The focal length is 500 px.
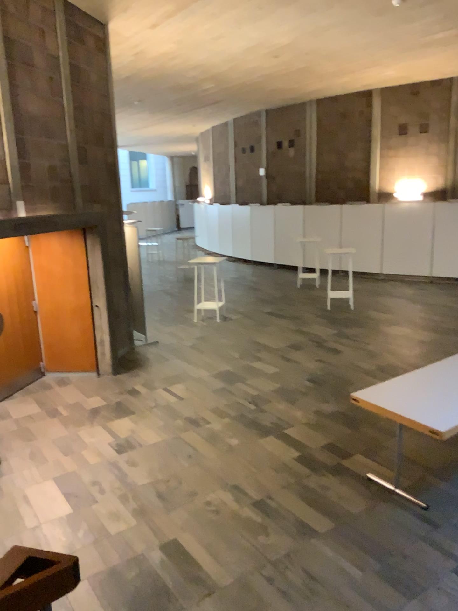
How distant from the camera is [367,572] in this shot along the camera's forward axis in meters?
3.25

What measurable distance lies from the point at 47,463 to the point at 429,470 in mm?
3431

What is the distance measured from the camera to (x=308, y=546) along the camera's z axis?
3508mm

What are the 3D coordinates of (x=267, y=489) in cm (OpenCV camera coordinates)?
(32, 158, 418)

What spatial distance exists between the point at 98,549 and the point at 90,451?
4.58ft

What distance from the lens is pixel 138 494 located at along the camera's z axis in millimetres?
4184

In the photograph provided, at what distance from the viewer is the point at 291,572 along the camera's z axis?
10.7 ft

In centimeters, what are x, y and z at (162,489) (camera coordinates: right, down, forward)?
(-55, 160, 424)

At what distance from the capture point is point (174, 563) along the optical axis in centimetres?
339

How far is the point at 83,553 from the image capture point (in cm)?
351

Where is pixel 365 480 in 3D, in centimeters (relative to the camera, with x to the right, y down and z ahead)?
(115, 152, 425)

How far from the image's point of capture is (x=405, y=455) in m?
4.58

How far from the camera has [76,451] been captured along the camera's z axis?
16.0 ft

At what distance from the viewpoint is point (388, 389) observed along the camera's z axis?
4.32 metres
